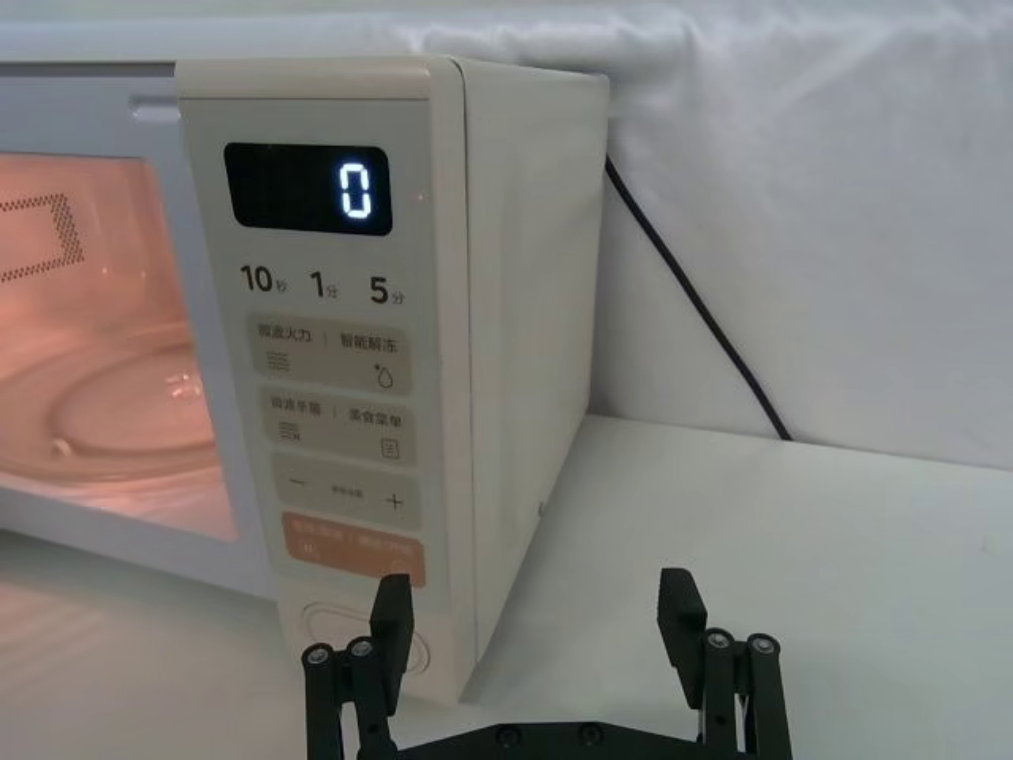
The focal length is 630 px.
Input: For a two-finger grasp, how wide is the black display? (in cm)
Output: I'd put it at 2.4 centimeters.
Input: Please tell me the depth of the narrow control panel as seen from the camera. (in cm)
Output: Around 20.1 centimeters.
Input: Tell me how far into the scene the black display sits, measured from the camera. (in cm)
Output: It's 17.7 centimeters away.
